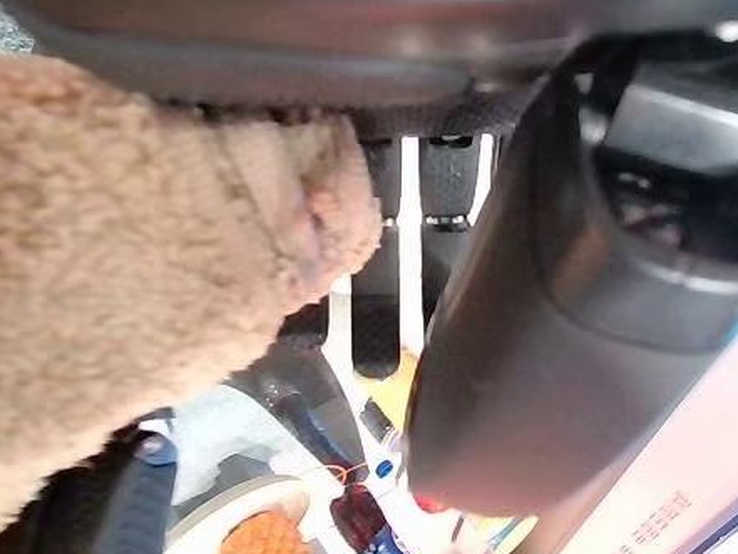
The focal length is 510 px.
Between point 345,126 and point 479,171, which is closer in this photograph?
point 345,126

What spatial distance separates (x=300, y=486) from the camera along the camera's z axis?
58.5 centimetres

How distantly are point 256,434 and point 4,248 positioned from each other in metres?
0.480

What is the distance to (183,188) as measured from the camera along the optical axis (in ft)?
0.301

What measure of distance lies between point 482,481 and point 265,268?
59 mm

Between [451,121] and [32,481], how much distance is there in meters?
0.104

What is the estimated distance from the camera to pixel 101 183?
0.091 meters

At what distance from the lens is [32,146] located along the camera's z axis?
0.090 metres

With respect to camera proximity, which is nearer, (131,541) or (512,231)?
(512,231)

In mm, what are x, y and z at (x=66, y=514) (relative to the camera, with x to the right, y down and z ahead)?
(-76, 60, 134)

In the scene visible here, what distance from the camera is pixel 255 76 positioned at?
2.47 inches

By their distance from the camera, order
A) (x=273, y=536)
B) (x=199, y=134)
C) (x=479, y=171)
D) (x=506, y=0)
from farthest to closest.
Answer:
(x=273, y=536) > (x=479, y=171) > (x=199, y=134) > (x=506, y=0)

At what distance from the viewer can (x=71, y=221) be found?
0.090 meters

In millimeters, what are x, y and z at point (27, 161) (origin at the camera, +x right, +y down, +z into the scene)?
(-58, -20, 90)

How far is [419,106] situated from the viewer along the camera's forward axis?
0.071m

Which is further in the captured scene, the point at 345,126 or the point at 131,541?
the point at 131,541

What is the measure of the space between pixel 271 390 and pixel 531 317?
1.584 ft

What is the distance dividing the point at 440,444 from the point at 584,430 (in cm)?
3.2

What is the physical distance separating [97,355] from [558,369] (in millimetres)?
81

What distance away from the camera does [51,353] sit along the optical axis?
0.095 m

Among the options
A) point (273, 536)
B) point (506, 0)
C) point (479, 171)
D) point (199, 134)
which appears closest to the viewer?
point (506, 0)

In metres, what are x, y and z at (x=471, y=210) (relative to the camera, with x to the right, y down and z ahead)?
(0.030, -0.019, 0.148)

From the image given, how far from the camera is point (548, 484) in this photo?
9.3 cm
